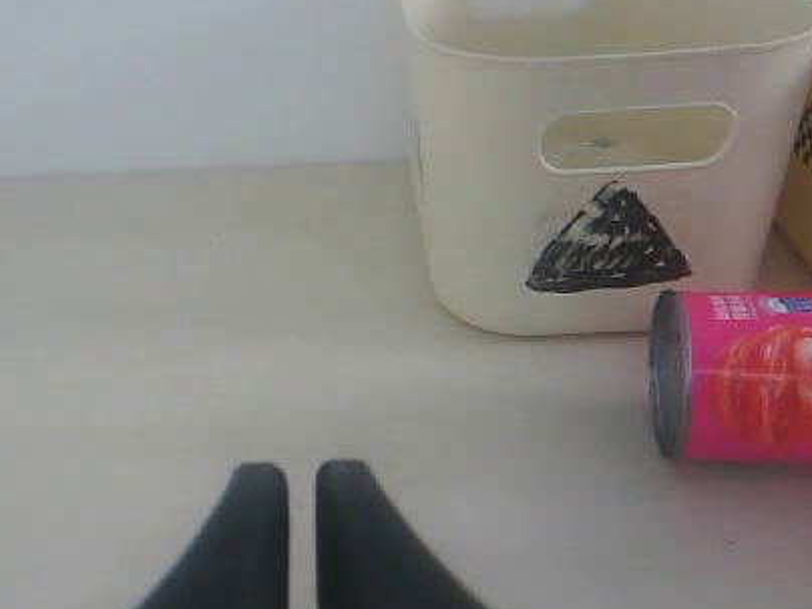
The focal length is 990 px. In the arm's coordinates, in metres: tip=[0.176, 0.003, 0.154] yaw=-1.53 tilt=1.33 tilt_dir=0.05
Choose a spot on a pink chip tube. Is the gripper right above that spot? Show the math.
Pink chip tube: pixel (798, 376)
Spot straight below the gripper: below the picture
Error right in the picture ≈ 0.172 m
Error up in the picture ≈ 0.201 m
Picture right, in the arm's axes = (cos(yaw), sin(yaw)) = (cos(-1.53), sin(-1.53)) = (0.041, -0.999)
Picture up, in the arm's axes = (-sin(yaw), cos(yaw)) = (0.999, 0.041)
Move = error right · picture right + error up · picture up = 0.172 · (0.041, -0.999) + 0.201 · (0.999, 0.041) = (0.208, -0.164) m
New position = tip + move = (0.176, 0.003) + (0.208, -0.164) = (0.384, -0.161) m
Distance to move = √(0.208² + (-0.164)²) = 0.265 m
Lined up (within 0.02 m)? 0.265 ≥ 0.02, so no
